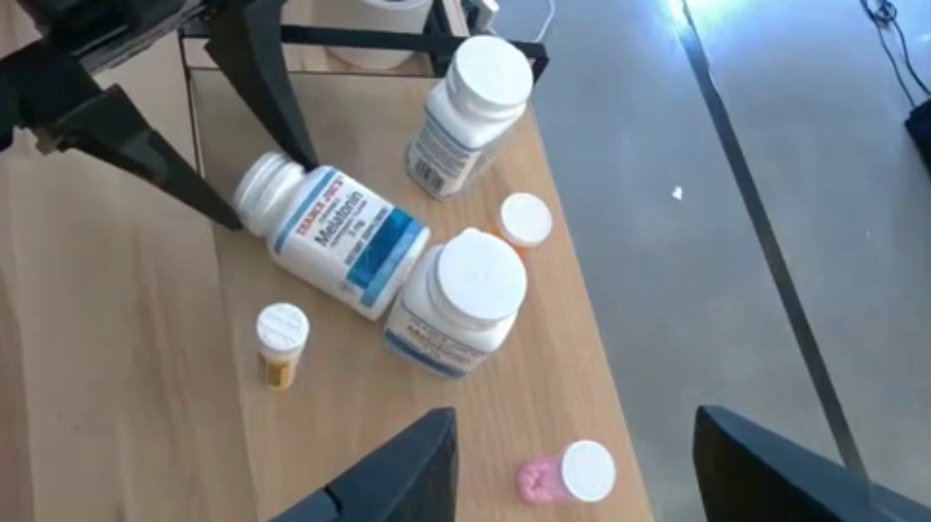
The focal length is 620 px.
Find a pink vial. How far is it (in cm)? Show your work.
Location: (572, 476)
Edge pixels: (565, 450), (567, 500)
Size in the image = sqrt((567 - 565)^2 + (500 - 450)^2) = 50 px
Actual size ≈ 2.2 cm
Depth = focal length * actual size / size in the image = 620 * 2.2 / 50 = 27.3 cm
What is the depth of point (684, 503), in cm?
152.0
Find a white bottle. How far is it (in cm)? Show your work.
Location: (346, 238)
Edge pixels: (295, 275), (354, 180)
Size in the image = sqrt((354 - 295)^2 + (275 - 180)^2) = 112 px
Actual size ≈ 5.2 cm
Depth = focal length * actual size / size in the image = 620 * 5.2 / 112 = 28.8 cm
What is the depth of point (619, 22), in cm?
200.5
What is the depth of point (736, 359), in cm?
172.5
